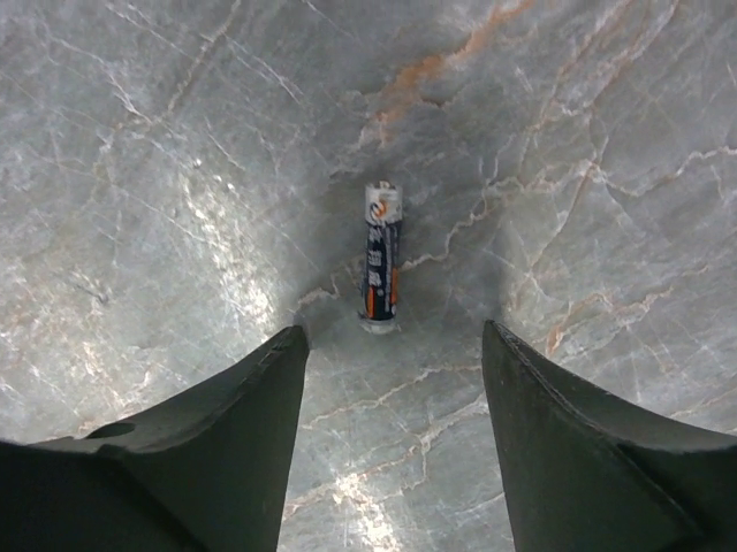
Input: In this picture, how far from the camera is the spot at pixel [335, 429]?
Output: Roughly 6.6 inches
Input: How far off is the spot at pixel [227, 94] from whoever took this picture?
Output: Roughly 5.1 inches
Input: Tell me the distance from the viewpoint to the spot at pixel [453, 40].
Output: Roughly 4.9 inches
Input: How far apart are the spot at pixel [380, 75] and the spot at pixel [209, 206] in real space, point to point?
Output: Roughly 2.3 inches
Input: What distance is the spot at pixel [136, 71] from the camera at?
Output: Roughly 5.1 inches
Input: Which sits closer to the camera, the spot at pixel [445, 469] or the spot at pixel [380, 75], in this frame?
Output: The spot at pixel [380, 75]
